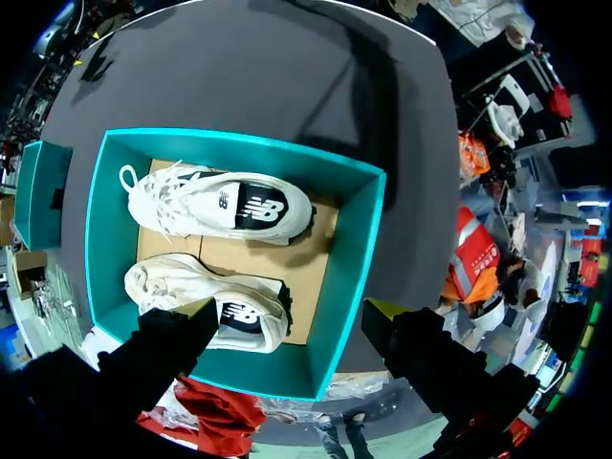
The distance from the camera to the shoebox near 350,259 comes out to 0.23 meters.
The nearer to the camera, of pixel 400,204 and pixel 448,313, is pixel 400,204.
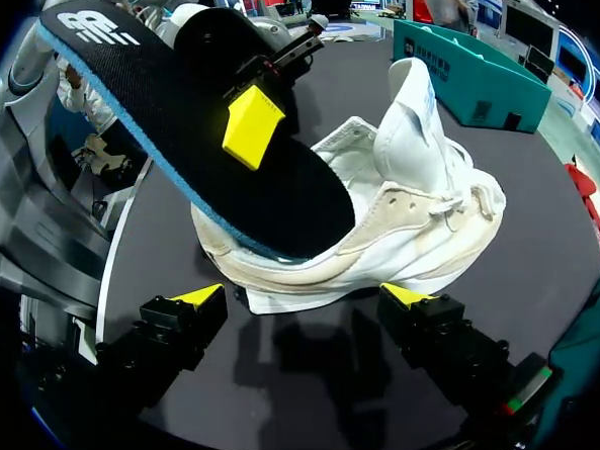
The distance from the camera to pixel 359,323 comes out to 0.17 meters.
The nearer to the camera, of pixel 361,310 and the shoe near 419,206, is the shoe near 419,206.
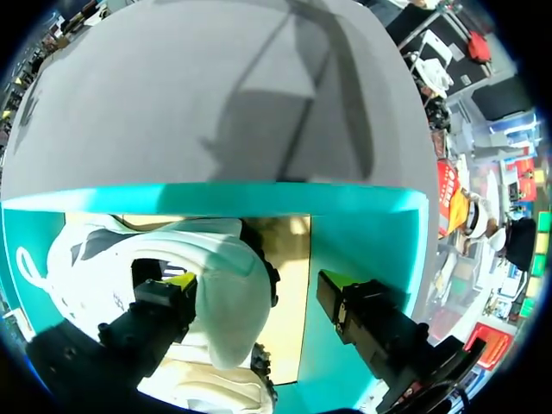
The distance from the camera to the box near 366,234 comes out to 0.09 meters.
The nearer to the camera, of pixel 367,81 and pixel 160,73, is pixel 160,73.
